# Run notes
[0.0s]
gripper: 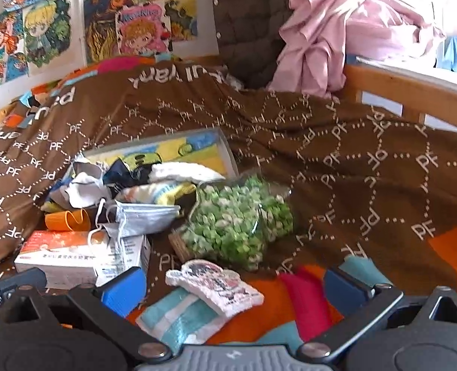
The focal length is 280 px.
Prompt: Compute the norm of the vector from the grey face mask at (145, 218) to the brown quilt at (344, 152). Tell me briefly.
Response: Around 31.6 cm, point to point.

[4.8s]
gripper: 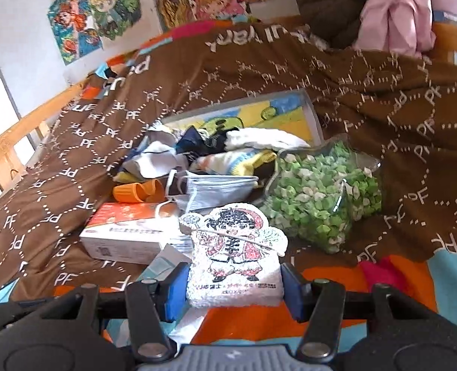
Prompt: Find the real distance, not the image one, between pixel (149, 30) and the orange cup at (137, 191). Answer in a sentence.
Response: It comes to 108.8 cm.

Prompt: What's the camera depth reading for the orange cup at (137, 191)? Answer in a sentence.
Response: I'd say 37.9 cm.

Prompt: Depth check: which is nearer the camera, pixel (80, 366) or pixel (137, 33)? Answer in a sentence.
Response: Pixel (80, 366) is closer to the camera.

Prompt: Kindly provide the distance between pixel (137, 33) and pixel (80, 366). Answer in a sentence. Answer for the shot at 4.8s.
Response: I get 140.0 cm.

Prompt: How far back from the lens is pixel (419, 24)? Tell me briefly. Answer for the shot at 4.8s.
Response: 38.5 cm or so.

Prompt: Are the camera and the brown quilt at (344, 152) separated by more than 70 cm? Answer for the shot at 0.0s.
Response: nope

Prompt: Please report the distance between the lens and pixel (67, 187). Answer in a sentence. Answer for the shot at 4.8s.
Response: It's about 47.5 cm away.

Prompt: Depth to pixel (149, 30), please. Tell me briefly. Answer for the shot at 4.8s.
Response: Depth: 113.3 cm.

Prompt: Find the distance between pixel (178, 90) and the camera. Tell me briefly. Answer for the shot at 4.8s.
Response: Estimated at 72.2 cm.

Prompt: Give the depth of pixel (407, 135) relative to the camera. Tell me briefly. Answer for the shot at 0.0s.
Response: 34.0 cm.

